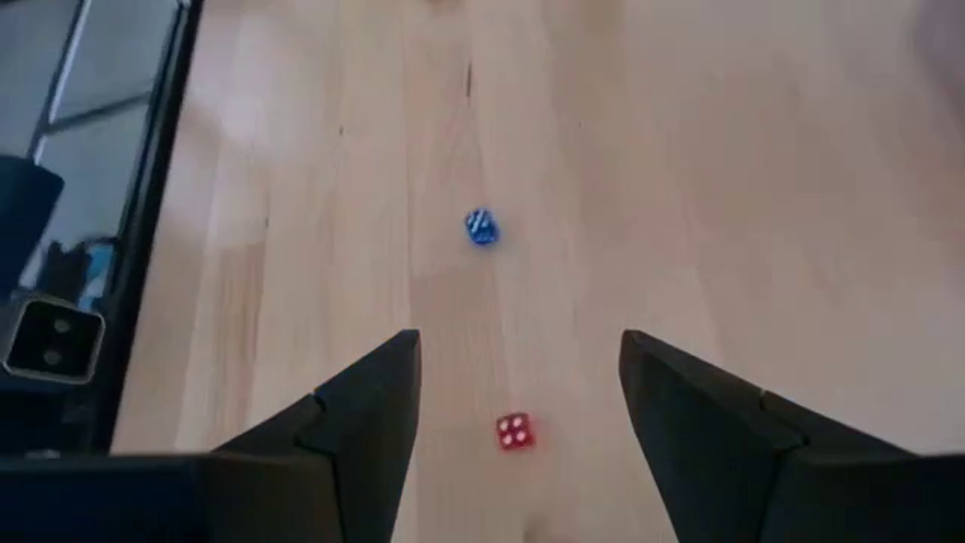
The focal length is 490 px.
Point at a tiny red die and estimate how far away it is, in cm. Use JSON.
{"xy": [516, 433], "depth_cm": 21.7}
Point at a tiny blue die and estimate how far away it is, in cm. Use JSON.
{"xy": [478, 227], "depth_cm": 25.4}
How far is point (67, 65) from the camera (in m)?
0.445
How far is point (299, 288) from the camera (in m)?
0.284
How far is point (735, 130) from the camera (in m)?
0.245
